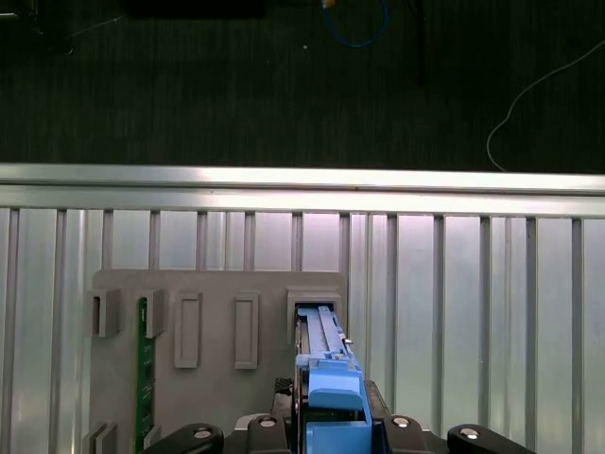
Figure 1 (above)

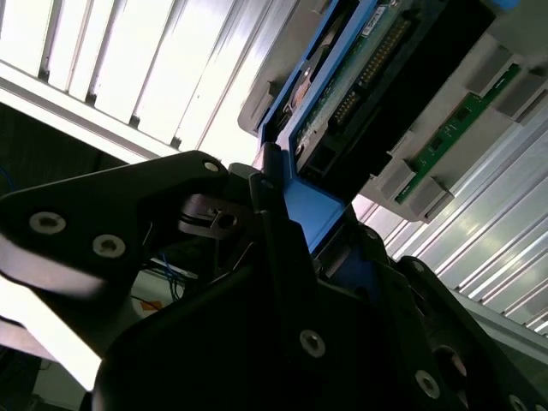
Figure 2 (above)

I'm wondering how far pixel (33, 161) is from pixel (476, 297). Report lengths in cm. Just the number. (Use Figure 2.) 137.5
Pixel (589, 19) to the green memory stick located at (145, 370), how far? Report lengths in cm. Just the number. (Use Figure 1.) 150.5
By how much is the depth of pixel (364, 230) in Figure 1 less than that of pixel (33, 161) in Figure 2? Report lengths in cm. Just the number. 87.7
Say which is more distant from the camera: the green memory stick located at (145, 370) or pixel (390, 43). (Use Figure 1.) pixel (390, 43)
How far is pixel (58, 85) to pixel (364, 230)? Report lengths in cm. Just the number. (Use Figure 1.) 120.1
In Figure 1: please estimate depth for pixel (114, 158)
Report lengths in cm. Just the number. 110.2
